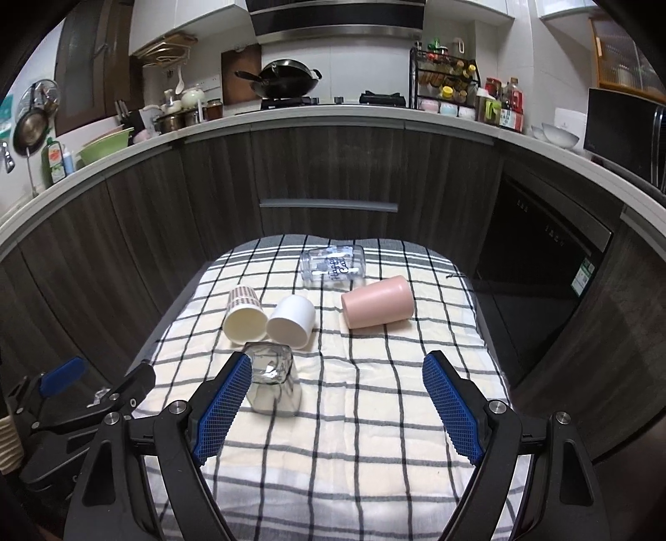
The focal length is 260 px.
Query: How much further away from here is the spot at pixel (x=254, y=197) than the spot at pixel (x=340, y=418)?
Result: 728 mm farther.
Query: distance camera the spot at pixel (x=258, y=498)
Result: 210 mm.
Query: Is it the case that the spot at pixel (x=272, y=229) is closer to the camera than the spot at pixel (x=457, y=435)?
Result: no
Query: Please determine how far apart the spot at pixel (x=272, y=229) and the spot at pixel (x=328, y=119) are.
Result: About 543 mm, straight-line.
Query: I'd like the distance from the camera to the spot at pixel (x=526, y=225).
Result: The camera is 628 mm from the spot at pixel (x=526, y=225).
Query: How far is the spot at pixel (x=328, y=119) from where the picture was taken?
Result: Roughly 785 mm from the viewpoint.
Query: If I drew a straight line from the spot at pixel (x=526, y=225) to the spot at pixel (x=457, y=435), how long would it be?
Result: Roughly 817 mm.
